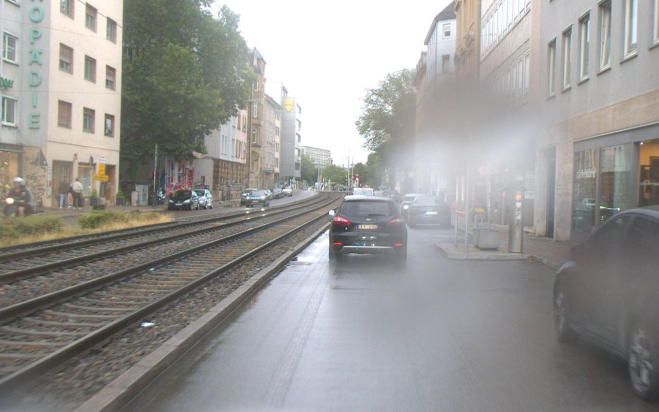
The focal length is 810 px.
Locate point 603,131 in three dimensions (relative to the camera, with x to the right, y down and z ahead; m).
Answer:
(7.39, -1.90, 21.44)

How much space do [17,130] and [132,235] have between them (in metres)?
25.3

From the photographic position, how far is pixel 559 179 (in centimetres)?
2638

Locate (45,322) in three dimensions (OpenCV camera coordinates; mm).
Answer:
(-3499, 1375, 10339)

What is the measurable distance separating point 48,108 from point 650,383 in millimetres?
46067

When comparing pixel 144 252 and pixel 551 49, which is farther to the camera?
pixel 551 49

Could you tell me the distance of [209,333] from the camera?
8869 mm

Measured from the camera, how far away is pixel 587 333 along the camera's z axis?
7886 mm

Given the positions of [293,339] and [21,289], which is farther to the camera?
[21,289]

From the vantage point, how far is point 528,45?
30699 millimetres

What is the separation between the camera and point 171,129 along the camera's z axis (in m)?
65.0

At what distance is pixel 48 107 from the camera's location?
47.8 meters

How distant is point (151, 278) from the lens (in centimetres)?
1512

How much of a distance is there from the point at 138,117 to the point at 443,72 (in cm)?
2847

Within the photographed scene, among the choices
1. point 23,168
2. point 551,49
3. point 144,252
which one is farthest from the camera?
point 23,168

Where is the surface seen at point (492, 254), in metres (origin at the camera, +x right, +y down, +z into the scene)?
(3.99, 1.15, 19.70)

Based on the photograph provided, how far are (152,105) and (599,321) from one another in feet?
236

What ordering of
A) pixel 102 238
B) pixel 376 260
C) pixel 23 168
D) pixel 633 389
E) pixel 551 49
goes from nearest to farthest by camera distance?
pixel 633 389
pixel 376 260
pixel 102 238
pixel 551 49
pixel 23 168

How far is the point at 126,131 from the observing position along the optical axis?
70.1 meters

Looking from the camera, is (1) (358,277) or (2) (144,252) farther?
(2) (144,252)

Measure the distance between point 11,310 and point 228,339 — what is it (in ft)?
12.6

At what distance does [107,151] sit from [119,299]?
4801 cm

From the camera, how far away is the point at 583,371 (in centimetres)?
719
